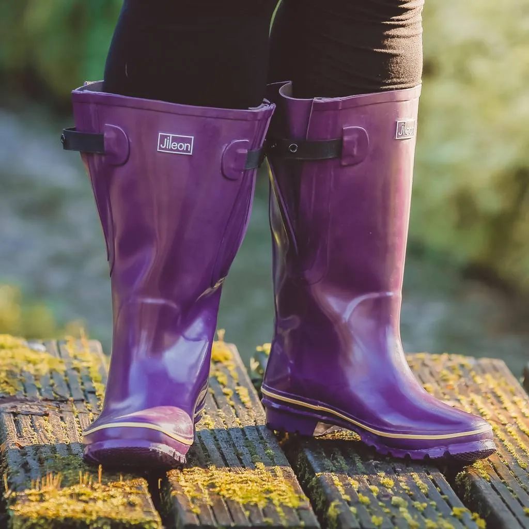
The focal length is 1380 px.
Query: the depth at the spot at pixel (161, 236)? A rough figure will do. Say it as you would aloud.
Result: One hundred thirty-one centimetres
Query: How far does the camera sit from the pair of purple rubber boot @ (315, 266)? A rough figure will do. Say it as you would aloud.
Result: One hundred thirty-eight centimetres
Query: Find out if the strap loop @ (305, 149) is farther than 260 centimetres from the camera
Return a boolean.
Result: False
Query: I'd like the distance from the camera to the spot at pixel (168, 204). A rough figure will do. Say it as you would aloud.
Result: One hundred thirty centimetres
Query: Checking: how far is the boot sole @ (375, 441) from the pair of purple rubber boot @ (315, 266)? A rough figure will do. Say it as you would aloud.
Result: Eighteen centimetres
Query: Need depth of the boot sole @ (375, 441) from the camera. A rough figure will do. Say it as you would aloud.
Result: One hundred thirty-six centimetres
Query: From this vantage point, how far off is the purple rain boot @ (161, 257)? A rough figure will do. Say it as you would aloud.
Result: One hundred thirty-one centimetres
